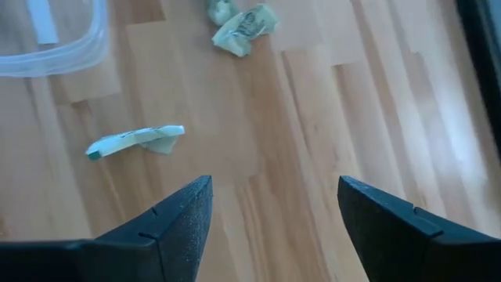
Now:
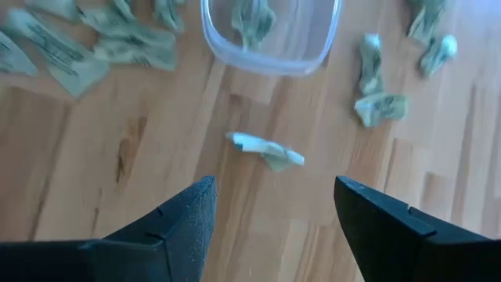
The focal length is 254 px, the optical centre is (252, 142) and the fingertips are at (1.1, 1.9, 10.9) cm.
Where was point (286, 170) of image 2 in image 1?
[175, 146]
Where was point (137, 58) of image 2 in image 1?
out of view
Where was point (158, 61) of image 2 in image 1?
out of view
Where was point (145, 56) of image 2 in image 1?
out of view
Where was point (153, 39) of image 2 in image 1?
out of view
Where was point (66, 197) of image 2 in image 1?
out of view
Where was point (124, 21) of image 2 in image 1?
out of view
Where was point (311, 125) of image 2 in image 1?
[180, 86]
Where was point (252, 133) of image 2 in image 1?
[118, 131]
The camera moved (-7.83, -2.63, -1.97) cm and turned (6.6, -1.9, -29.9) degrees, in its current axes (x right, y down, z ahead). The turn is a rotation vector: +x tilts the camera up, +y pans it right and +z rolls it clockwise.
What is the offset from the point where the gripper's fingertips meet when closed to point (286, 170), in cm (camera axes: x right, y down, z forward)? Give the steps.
Match in image 1: (175, 146)
Lens distortion: small
With the camera's turn undone = (175, 146) rotated by (-6.6, 1.9, 29.9) degrees = (185, 137)
Shift in x = 185 - 286 = -101 px
Pixels from centre = 185 - 252 = -67 px
Depth = (focal length * move right - pixels from centre * move ahead) / shift = (254 * (-7.83) - (-67) * (-1.97)) / (-101) = (-1988.82 - 131.99) / (-101) = -2120.81 / (-101) = 21.0 cm
Right of the camera = (x - centre x) * depth / focal length = (286 - 252) * 21.0 / 254 = 2.8 cm
Down from the camera = (y - centre y) * depth / focal length = (170 - 142) * 21.0 / 254 = 2.3 cm
Offset = (right, down, depth) - fingertips = (2.8, 2.3, 21.0) - (1.1, 1.9, 10.9) = (1.7, 0.4, 10.1) cm
Is that point where the fingertips would close? no
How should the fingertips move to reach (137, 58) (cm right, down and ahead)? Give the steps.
Match in image 1: out of view, so can't triangulate
Depth: about 17.6 cm
Right of the camera = (x - centre x) * depth / focal length = (137 - 252) * 17.6 / 254 = -8.0 cm
Down from the camera = (y - centre y) * depth / focal length = (58 - 142) * 17.6 / 254 = -5.8 cm
Offset = (right, down, depth) - fingertips = (-8.0, -5.8, 17.6) - (1.1, 1.9, 10.9) = (-9.1, -7.7, 6.7) cm
Is that point where the fingertips would close? no
